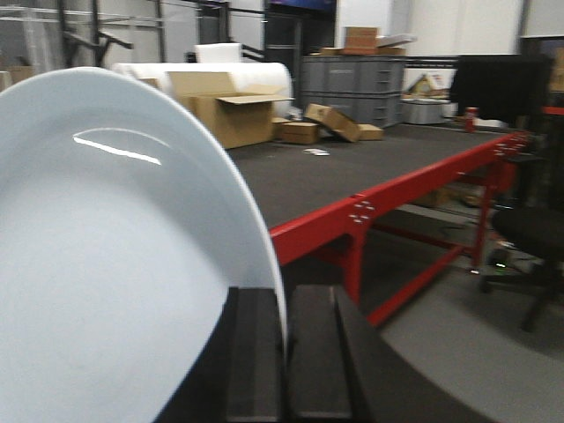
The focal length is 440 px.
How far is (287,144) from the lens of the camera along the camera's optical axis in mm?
2156

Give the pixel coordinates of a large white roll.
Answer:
(219, 70)

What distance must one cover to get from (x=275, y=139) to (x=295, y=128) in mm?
175

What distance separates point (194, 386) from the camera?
0.256 ft

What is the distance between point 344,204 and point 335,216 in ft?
0.155

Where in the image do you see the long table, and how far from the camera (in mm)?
(334, 173), 1601 mm

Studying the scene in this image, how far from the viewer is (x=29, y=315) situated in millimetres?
170

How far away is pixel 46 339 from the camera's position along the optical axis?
16.7 cm

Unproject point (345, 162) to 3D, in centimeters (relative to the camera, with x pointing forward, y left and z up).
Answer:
(177.4, -25.5, 13.9)

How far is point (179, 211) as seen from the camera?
162mm

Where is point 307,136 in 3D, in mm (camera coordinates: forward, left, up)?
(2156, -122, 301)

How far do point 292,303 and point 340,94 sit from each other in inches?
109.46

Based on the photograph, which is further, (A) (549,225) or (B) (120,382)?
(A) (549,225)

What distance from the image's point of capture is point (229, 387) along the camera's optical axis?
0.079 m

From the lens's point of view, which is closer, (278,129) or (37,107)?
(37,107)

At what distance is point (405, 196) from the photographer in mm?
1518

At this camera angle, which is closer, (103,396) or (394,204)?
(103,396)

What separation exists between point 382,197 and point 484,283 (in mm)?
1198

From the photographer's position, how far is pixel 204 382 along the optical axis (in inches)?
3.14
